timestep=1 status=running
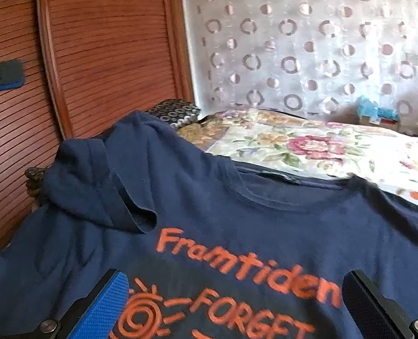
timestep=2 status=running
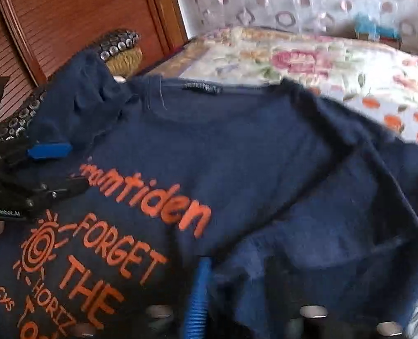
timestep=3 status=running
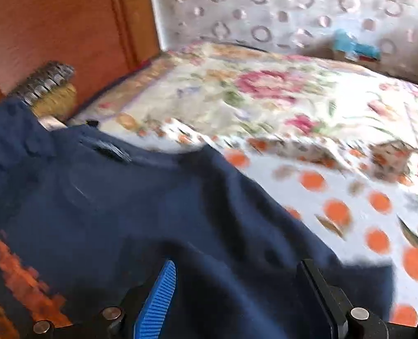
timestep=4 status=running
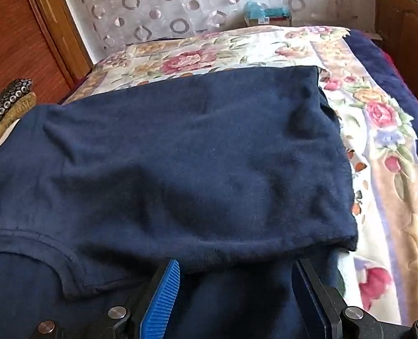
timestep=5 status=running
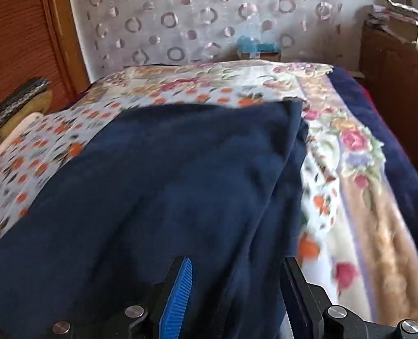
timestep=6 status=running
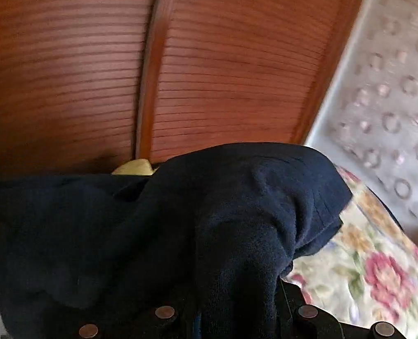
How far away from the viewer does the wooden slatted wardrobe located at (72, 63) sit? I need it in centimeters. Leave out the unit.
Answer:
55.7
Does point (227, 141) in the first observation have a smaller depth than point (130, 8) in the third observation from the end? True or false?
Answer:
true
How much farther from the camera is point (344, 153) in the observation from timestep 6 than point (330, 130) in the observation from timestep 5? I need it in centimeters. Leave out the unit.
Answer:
106.2
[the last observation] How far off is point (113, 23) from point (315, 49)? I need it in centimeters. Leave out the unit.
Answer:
76.4
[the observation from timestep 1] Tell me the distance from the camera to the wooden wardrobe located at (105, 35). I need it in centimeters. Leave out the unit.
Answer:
85.0
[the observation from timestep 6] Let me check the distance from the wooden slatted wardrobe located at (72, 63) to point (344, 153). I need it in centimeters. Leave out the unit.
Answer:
191.2
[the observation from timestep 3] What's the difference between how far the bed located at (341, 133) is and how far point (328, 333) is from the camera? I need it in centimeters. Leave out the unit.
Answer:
55.1
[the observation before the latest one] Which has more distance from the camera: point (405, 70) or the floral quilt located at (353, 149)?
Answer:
point (405, 70)
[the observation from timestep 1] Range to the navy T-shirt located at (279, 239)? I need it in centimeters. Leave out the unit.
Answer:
28.0
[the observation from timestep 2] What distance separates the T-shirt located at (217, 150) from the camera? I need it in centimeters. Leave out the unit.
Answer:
21.6
